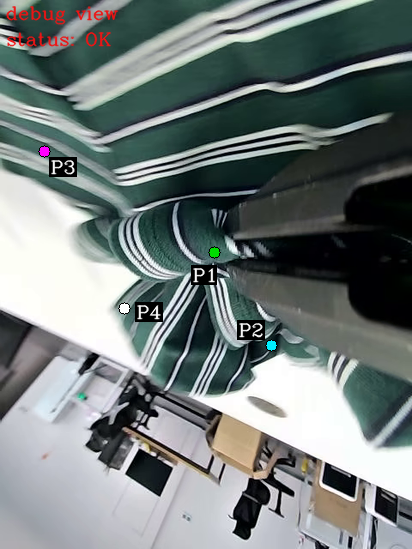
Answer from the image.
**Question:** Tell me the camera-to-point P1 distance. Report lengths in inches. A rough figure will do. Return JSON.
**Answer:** {"result_in": 3}

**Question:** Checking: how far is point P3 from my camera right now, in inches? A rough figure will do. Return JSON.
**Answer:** {"result_in": 6}

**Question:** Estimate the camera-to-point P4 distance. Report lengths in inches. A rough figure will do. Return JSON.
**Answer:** {"result_in": 5}

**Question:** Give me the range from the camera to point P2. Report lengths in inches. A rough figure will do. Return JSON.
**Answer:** {"result_in": 6}

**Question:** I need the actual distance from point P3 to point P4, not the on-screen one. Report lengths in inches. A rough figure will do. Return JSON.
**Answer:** {"result_in": 4}

